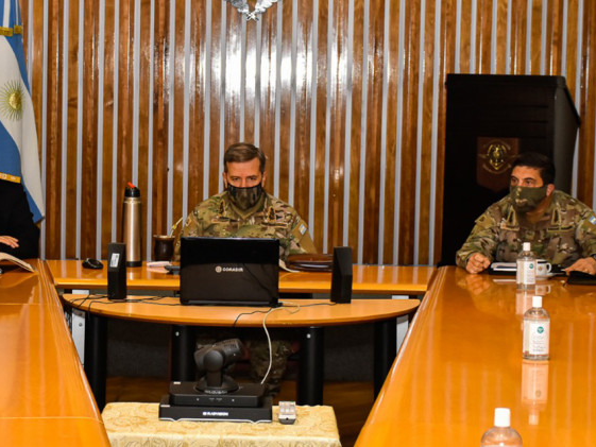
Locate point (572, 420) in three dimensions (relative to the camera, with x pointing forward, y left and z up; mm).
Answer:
(2109, -555, -401)

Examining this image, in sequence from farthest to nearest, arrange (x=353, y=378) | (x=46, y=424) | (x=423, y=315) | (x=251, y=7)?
1. (x=251, y=7)
2. (x=353, y=378)
3. (x=423, y=315)
4. (x=46, y=424)

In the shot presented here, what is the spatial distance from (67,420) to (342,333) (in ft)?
10.0

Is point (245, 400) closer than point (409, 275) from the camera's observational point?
Yes

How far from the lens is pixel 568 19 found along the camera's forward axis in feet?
26.0

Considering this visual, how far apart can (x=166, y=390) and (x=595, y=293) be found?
1.96 m

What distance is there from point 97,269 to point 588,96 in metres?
4.42

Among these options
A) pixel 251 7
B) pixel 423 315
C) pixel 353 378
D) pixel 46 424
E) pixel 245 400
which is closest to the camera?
pixel 46 424

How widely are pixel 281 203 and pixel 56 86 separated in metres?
3.01

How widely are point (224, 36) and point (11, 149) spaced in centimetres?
190

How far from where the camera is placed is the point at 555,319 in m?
3.56

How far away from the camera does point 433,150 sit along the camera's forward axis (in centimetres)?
803

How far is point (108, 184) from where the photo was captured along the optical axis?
25.9ft

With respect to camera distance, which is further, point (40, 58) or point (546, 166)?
point (40, 58)

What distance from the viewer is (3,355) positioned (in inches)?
106

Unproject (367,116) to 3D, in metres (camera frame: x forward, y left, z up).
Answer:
(8.00, -0.54, 0.83)

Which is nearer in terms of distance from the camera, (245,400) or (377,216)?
(245,400)

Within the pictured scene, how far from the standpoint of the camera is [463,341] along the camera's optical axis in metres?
3.08

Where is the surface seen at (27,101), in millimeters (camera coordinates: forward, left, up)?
(7385, 1969, 889)

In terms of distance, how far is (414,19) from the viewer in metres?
7.89

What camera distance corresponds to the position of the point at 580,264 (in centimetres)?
489

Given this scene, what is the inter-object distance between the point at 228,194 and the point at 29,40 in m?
3.11

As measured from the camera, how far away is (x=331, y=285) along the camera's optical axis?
4.16 m
